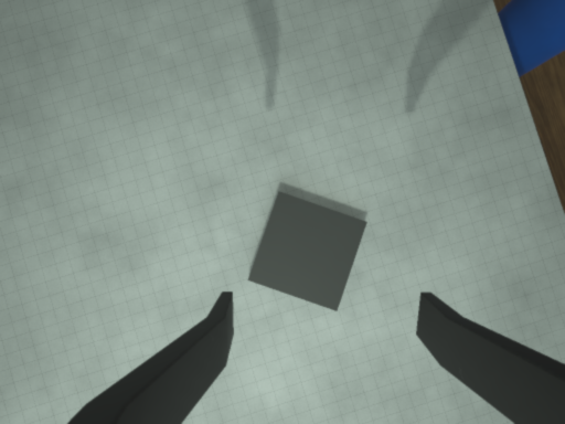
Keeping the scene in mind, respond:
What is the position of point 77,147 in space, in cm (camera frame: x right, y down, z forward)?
(-16.5, -5.2, 23.9)

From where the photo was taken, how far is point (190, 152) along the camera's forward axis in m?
0.240

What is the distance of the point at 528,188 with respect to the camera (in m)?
0.242

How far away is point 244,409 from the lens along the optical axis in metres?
0.234

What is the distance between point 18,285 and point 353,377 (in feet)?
0.904

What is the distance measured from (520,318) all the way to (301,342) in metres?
0.177

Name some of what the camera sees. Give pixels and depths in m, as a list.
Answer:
- tile [307,251]: 0.231 m

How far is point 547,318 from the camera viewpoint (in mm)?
239

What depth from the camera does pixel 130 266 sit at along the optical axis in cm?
23.7

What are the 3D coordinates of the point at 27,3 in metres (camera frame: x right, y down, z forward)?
(-0.208, -0.169, 0.242)

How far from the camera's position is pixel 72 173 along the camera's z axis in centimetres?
23.8

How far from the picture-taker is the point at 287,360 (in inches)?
9.29

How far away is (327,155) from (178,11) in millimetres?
169

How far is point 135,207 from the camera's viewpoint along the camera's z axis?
0.238 meters

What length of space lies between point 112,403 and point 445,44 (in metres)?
0.306
